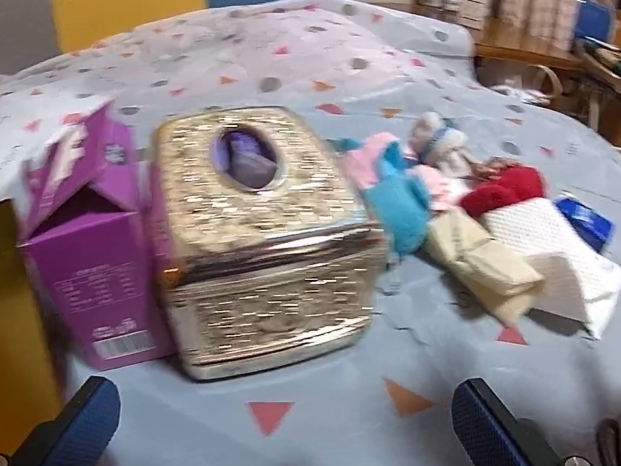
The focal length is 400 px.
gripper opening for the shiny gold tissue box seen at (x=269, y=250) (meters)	0.11
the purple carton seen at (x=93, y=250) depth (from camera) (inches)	7
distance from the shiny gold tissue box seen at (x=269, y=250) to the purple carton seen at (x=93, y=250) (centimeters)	9
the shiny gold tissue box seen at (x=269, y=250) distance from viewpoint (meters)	0.19
